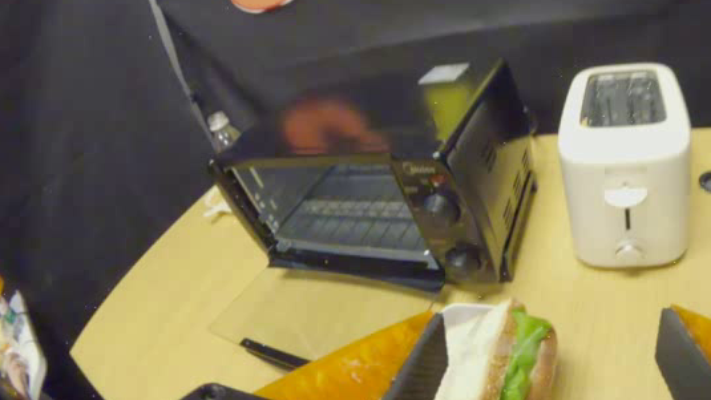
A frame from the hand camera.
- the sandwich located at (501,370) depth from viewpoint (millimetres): 236
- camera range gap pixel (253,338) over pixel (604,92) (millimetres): 74
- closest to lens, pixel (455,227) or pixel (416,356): pixel (416,356)
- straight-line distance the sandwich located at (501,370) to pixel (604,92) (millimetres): 410
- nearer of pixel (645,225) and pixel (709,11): pixel (645,225)
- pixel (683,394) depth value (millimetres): 84
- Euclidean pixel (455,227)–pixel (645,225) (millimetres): 189
